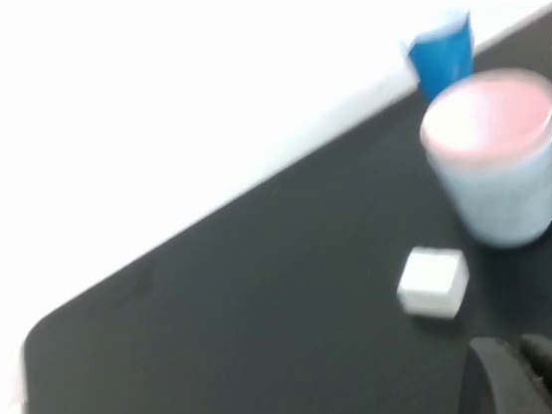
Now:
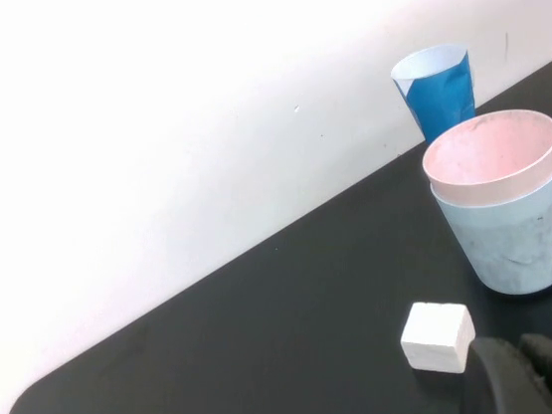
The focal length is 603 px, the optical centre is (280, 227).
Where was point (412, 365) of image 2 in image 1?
[408, 310]
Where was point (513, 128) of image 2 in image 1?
[512, 94]
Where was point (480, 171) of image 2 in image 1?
[478, 132]
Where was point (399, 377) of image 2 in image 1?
[396, 322]
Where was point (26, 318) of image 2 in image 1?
[39, 258]
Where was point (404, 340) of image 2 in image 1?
[401, 287]
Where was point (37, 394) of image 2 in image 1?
[52, 327]
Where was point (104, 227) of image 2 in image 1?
[112, 172]
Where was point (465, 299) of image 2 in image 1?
[457, 248]
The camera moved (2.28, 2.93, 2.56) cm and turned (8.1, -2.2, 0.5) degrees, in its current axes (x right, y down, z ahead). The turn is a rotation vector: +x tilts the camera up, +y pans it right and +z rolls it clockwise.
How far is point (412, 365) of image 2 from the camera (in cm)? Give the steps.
Match in image 1: (408, 310)
Lens distortion: small
With the camera's turn undone = (408, 310) rotated by (-8.1, 2.2, -0.5) degrees = (438, 399)
Parallax in y = 399 - 365 = 34 px
Pixels from centre = 399 - 227 = 172 px
Depth = (focal length × move down - pixels from centre × move ahead) / parallax = (603 × 2.93 - 172 × 2.56) / 34 = (1766.79 - 440.32) / 34 = 1326.47 / 34 = 39.0 cm
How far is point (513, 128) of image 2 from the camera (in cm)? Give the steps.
Match in image 1: (512, 94)
Lens distortion: small
With the camera's turn undone = (512, 94) rotated by (-8.1, 2.2, -0.5) degrees = (533, 178)
Parallax in y = 178 - 128 = 50 px
Pixels from centre = 178 - 227 = -49 px
Depth = (focal length × move down - pixels from centre × move ahead) / parallax = (603 × 2.93 - (-49) × 2.56) / 50 = (1766.79 - (-125.44)) / 50 = 1892.23 / 50 = 37.8 cm
